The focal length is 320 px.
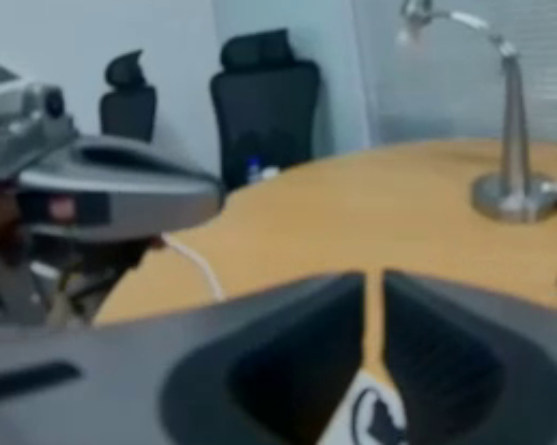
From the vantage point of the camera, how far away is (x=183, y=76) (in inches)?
71.91

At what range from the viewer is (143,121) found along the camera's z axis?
1.424 metres

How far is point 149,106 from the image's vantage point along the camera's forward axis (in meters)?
1.391

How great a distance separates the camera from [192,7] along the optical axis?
5.500 ft

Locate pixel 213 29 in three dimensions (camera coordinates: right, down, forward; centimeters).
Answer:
(-45.3, -114.2, 177.9)

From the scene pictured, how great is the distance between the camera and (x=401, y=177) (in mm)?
655

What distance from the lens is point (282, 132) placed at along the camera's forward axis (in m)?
1.290

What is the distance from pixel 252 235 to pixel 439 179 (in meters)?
0.381

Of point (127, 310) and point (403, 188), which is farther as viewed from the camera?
point (403, 188)

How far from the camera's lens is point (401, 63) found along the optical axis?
874mm

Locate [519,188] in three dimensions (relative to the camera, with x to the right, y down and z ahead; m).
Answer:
(0.366, -0.032, 0.414)

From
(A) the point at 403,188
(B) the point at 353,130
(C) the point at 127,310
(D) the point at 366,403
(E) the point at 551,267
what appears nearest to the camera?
(D) the point at 366,403

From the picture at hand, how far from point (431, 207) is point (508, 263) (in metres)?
0.190

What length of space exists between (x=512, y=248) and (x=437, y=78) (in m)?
0.648

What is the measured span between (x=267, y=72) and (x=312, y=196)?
80.1 cm

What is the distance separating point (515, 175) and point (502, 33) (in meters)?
0.472

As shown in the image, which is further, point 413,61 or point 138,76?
point 138,76

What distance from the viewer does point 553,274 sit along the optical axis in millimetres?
309

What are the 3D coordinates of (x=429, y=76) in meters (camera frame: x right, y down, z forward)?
(0.442, -0.424, 0.819)

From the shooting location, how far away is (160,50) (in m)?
1.720

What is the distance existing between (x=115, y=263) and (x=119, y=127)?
1568mm

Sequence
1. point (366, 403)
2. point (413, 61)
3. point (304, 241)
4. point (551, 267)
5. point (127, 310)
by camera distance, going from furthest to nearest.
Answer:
point (413, 61) → point (304, 241) → point (127, 310) → point (551, 267) → point (366, 403)

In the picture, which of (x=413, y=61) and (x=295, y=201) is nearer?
(x=295, y=201)
